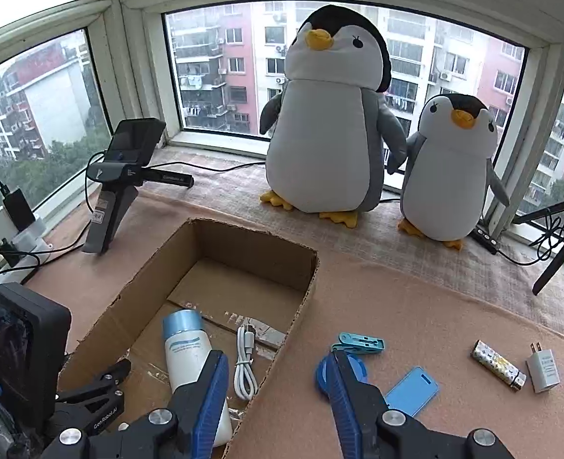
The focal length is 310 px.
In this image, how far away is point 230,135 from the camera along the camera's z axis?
24.97 inches

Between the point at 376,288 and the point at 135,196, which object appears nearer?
the point at 376,288

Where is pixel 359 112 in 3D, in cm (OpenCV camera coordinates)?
(9.7, -15.0, 36.4)

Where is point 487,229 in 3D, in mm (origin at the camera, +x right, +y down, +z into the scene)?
(348, -13, 443)

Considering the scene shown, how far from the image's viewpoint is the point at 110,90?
0.54 meters

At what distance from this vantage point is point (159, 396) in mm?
253

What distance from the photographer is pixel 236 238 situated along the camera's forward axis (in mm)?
353

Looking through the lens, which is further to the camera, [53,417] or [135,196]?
[135,196]

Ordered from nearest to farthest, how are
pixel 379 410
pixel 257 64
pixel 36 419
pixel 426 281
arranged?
pixel 379 410 < pixel 36 419 < pixel 426 281 < pixel 257 64

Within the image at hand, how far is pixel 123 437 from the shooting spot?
0.06 meters

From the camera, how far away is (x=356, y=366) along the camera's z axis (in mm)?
269

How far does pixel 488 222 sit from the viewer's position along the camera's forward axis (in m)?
0.44

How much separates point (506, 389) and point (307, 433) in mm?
234

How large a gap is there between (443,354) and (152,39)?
71.8cm

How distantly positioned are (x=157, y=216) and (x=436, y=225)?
42.2cm

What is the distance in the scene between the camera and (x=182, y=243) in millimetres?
356

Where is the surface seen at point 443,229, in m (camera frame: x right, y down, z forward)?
(0.229, -0.007, 0.398)

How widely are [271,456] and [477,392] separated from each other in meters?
0.23

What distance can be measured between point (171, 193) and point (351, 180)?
0.31m

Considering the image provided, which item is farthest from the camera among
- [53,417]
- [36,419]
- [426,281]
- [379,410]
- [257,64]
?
[257,64]

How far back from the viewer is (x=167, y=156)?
0.63 m

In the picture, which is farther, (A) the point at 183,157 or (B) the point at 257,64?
(A) the point at 183,157

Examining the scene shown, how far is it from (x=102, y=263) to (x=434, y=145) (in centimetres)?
48.6
